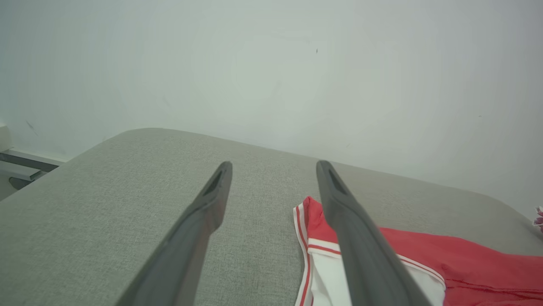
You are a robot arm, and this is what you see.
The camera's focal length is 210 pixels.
Checking: how far is the spot at pixel (427, 188) from my camera right now? Round it.
50 cm
distance from camera to the spot at pixel (439, 244)? Round it.
25 cm
Looking at this photo, what's the depth of the spot at pixel (322, 18)? Round it.
51 cm
The spot at pixel (63, 55) vs the spot at pixel (443, 282), which is nearer the lens?
the spot at pixel (443, 282)
Find the real distance, not the image one, between the spot at pixel (322, 41) and the spot at pixel (63, 55). Round it.
72 cm
Tell me if the spot at pixel (384, 48) is nearer to the camera than 78 cm.
yes
Report the depth value at the spot at pixel (322, 41). Round it.
53 cm
